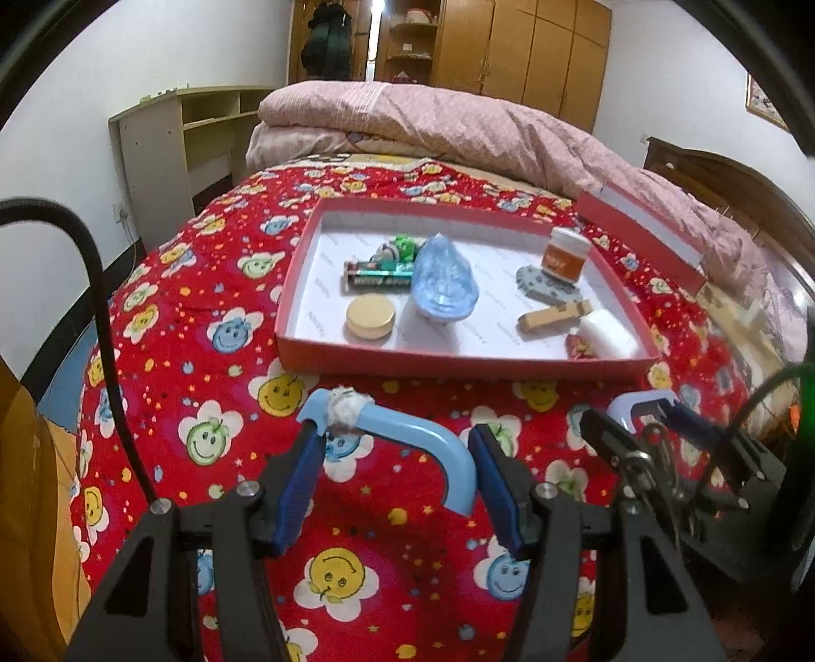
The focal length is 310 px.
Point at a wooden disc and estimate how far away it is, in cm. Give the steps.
Position in the image: (372, 313)
Edges: (346, 316), (395, 316)
Size in the image = 395 - 346 = 49 px
Real size ~ 3.0 cm
Distance = focal length * real size / size in the image = 310 * 3.0 / 49 = 19.0 cm
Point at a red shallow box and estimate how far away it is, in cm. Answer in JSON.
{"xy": [485, 346], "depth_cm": 20.4}
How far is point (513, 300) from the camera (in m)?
0.238
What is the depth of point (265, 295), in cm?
21.1
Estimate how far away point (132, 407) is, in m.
0.142
